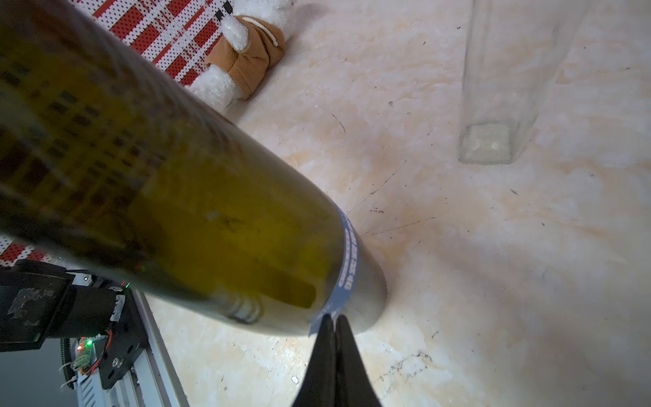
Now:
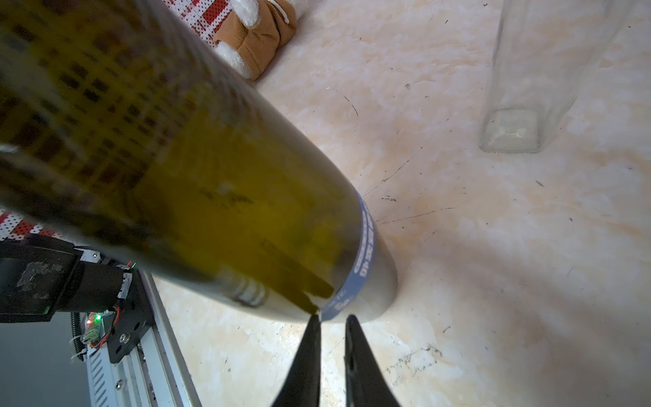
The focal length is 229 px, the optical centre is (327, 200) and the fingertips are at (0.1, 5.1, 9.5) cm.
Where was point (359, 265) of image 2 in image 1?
[344, 279]
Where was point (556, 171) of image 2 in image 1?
[528, 179]
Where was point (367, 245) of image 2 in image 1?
[351, 260]
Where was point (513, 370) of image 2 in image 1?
[497, 371]
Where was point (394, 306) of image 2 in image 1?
[385, 314]
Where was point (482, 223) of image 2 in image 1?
[463, 231]
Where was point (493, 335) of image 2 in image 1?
[478, 338]
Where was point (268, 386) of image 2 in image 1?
[264, 402]
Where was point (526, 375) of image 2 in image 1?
[510, 374]
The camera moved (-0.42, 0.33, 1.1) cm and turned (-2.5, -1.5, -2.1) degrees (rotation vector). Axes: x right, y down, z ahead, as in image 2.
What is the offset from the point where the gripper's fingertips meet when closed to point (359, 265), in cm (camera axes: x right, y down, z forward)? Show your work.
Same point in image 1: (344, 279)
Lens distortion: small
With the camera's turn undone = (344, 279) rotated by (2.5, 1.5, 2.1) degrees = (347, 269)
Shift in x = 347 - 359 = -12 px
Pixels from centre = 347 - 327 = 20 px
Depth = (focal length * move right - pixels from centre * move ahead) / shift = (229 * (-0.42) - 20 * 1.1) / (-12) = (-96.18 - 22) / (-12) = -118.18 / (-12) = 9.8 cm
Right of the camera ≈ 1.4 cm
Down from the camera ≈ 2.6 cm
Offset = (right, down, depth) - fingertips = (1.4, 2.6, 9.8) - (0.1, 5.1, 9.5) = (1.3, -2.5, 0.3) cm
Between the fingers? no
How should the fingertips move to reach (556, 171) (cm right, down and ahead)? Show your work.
Same point in image 1: (528, 179)
Lens distortion: small, but non-square pixels can throw off triangulation
Depth ≈ 20.3 cm
Right of the camera ≈ 20.4 cm
Down from the camera ≈ -2.4 cm
Offset = (right, down, depth) - fingertips = (20.4, -2.4, 20.3) - (0.1, 5.1, 9.5) = (20.3, -7.5, 10.8) cm
Between the fingers? no
